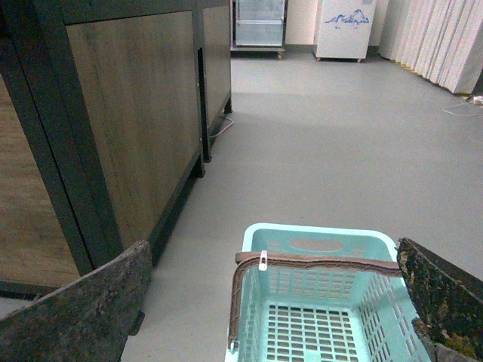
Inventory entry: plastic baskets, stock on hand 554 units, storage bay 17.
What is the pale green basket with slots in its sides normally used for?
Holding or carrying things.

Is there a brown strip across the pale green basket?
Yes, there is.

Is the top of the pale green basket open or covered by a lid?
The top of the basket is open.

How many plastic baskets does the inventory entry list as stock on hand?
The entry lists 554 units in stock.

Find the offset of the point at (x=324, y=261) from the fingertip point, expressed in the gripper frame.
9.8 cm right / 20.5 cm down / 20.4 cm forward.

